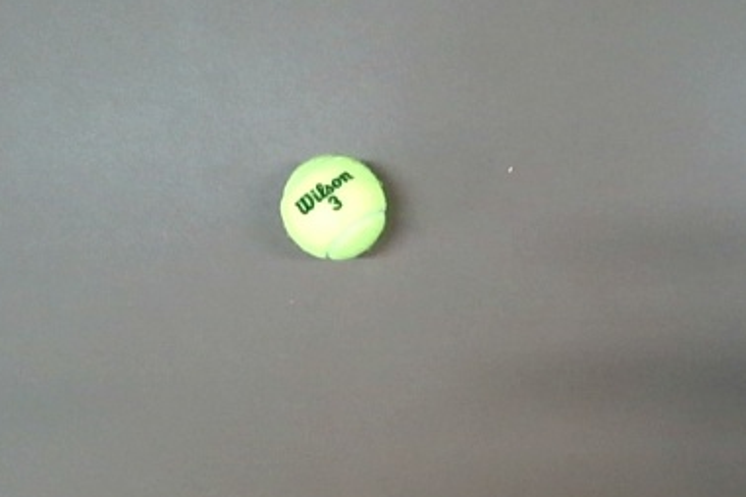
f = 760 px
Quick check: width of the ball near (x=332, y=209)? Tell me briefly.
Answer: About 66 millimeters, judging by the image.
